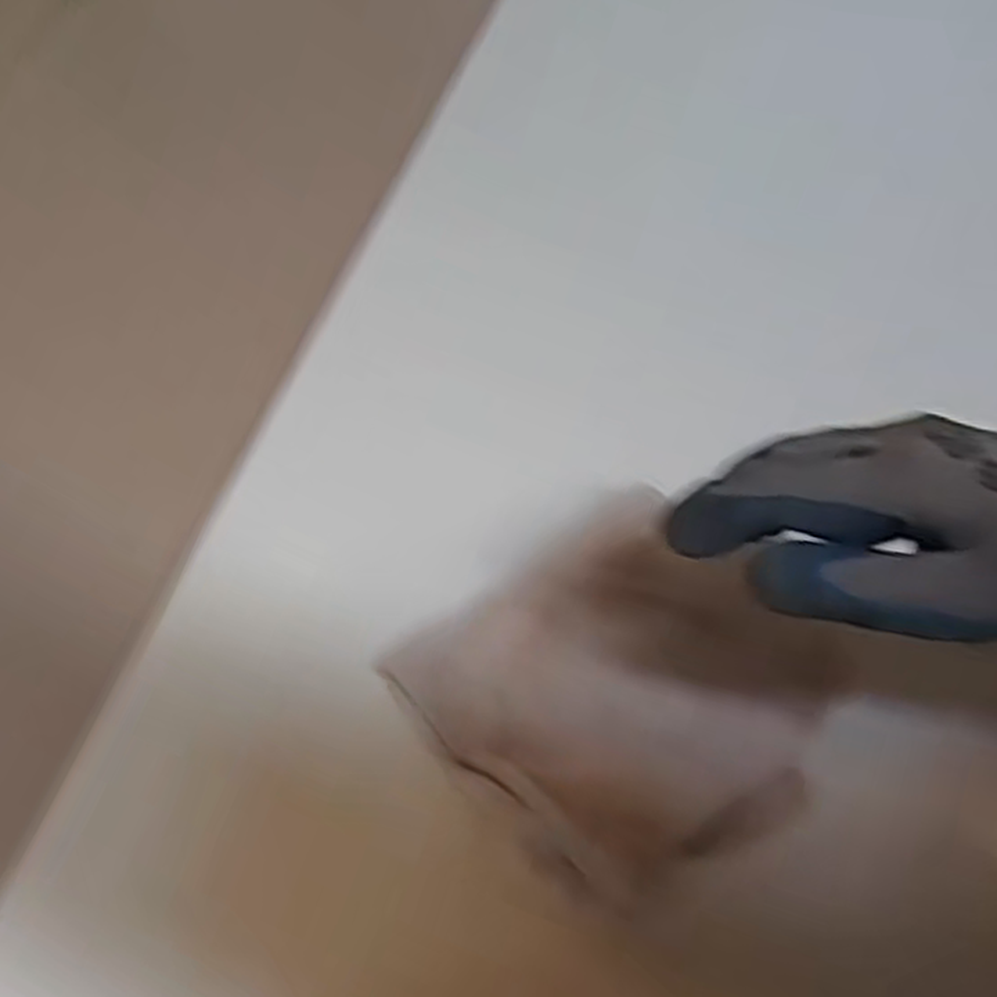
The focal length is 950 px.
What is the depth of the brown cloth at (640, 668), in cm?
42.7
